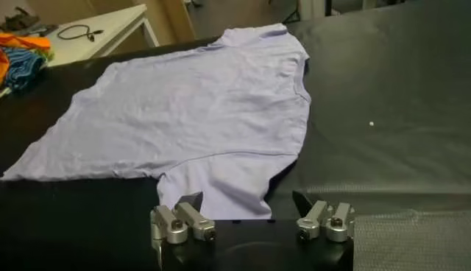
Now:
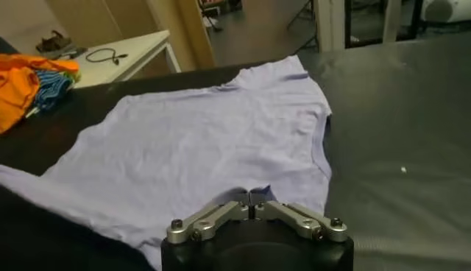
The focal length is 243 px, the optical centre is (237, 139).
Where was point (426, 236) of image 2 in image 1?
[388, 177]
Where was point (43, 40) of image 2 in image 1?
[7, 19]
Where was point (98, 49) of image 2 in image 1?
[70, 26]
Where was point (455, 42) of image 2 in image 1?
[425, 6]
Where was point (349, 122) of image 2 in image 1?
[325, 85]
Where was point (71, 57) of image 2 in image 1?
[40, 34]
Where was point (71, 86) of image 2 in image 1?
[44, 65]
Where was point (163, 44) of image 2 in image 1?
[140, 19]
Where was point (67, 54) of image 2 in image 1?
[36, 32]
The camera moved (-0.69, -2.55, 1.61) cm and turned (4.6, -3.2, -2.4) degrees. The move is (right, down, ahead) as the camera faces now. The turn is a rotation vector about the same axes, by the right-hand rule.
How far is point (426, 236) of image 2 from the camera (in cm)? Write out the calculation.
Same point in image 1: (388, 177)
Lens distortion: small
With the camera's turn undone = (388, 177) rotated by (-4.6, 3.2, 2.4) degrees = (408, 206)
Disparity in y = 206 - 236 = -30 px
Pixels from centre = 206 - 139 = 67 px
Depth = (focal length * move down - pixels from centre * move ahead) / disparity = (243 * (-2.55) - 67 * 1.61) / (-30) = (-619.65 - 107.87) / (-30) = -727.52 / (-30) = 24.3 cm
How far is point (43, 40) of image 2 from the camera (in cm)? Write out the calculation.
Same point in image 1: (7, 19)
Lens distortion: small
With the camera's turn undone = (7, 19) rotated by (-4.6, 3.2, 2.4) degrees = (43, 39)
Disparity in y = 39 - 40 = -1 px, too small to triangulate
Depth by eye ≈ 308.2 cm
